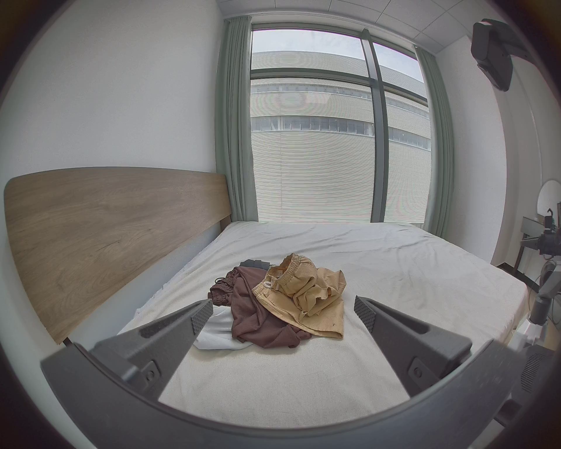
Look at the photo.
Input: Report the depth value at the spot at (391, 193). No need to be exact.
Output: 146 cm.
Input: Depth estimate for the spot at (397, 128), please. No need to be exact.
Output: 127 cm.
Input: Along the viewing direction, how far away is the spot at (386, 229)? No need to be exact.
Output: 125 cm.
